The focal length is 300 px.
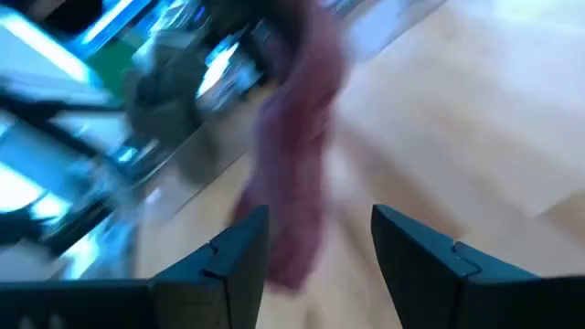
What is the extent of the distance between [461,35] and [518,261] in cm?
28.2

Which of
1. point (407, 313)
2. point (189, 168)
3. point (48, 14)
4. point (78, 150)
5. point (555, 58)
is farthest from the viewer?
point (78, 150)

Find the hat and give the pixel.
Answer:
[297, 164]

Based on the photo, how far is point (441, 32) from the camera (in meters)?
0.388

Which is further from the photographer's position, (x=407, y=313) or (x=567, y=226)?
(x=567, y=226)

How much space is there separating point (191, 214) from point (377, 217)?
1.408 feet

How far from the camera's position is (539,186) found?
22.9cm

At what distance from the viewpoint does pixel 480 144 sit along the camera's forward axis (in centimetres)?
27.4

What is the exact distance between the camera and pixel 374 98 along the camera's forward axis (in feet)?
1.281

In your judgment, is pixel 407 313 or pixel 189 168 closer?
pixel 407 313

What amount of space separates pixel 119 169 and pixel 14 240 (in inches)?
11.53

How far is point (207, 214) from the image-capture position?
0.450m

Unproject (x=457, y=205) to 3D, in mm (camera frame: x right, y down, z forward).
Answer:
(137, 34, 255)

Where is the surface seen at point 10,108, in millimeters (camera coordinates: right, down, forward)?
(-466, -92, 475)

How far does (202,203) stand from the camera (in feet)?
1.560

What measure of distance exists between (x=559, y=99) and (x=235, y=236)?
12.35 inches

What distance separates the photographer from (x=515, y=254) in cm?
21.3

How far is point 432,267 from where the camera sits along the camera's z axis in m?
0.068
